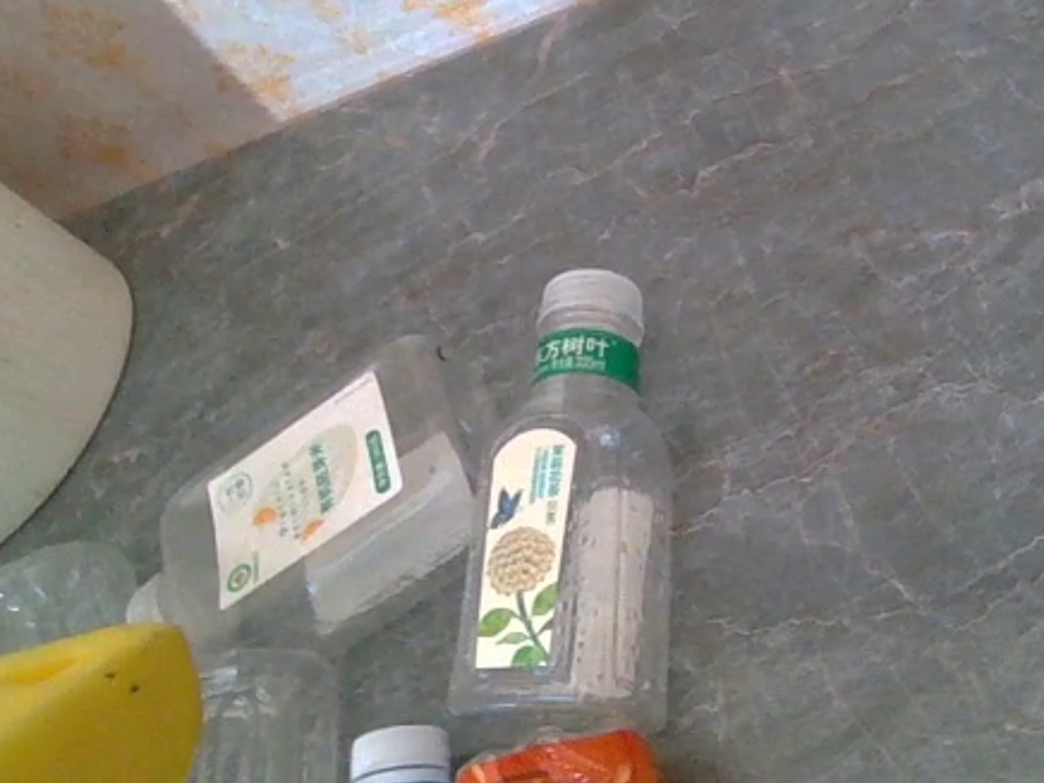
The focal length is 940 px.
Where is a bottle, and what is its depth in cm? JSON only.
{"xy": [563, 621], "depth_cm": 27.9}
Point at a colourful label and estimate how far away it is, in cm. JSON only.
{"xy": [532, 465], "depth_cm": 30.9}
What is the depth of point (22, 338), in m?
0.482
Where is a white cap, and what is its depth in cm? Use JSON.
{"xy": [398, 755], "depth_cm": 29.9}
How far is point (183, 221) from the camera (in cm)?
59.1
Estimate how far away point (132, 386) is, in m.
0.527
